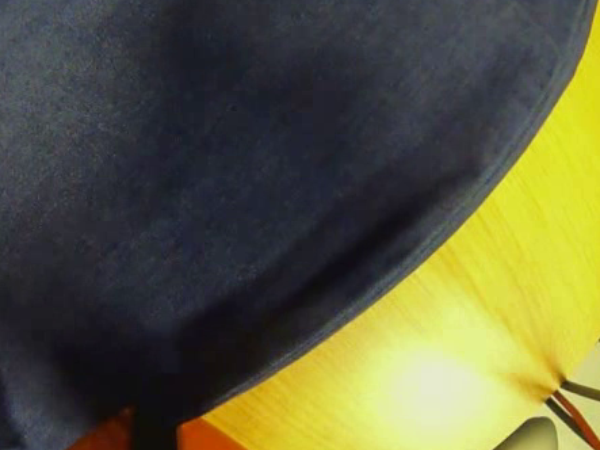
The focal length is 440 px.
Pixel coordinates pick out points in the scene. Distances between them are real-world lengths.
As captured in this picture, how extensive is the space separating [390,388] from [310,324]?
1.86 inches

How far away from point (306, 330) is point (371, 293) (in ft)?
0.07

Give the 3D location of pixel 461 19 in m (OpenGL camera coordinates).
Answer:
(0.053, 0.066, -0.109)

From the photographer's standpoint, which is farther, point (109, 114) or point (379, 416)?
point (379, 416)

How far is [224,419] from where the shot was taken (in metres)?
0.12

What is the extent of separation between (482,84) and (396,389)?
0.358 feet

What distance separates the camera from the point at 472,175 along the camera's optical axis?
0.12 meters

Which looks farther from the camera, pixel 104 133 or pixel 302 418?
pixel 302 418

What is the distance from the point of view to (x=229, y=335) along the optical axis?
11.0cm

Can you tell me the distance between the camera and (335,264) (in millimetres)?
112

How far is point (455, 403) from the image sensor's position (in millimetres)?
146

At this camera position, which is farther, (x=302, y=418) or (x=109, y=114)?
(x=302, y=418)

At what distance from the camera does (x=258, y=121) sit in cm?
10.1

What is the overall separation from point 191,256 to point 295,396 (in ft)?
0.20

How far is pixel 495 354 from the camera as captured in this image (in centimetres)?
14.5

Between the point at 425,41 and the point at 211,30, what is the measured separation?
2.29 inches

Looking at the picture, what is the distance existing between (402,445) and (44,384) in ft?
0.42

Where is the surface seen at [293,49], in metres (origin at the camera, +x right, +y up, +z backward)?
(0.001, 0.048, -0.099)

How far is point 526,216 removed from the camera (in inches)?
5.31

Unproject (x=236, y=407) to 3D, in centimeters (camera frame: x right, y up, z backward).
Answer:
(-1.6, -6.2, -12.0)

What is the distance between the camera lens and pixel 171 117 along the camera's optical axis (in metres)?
0.10
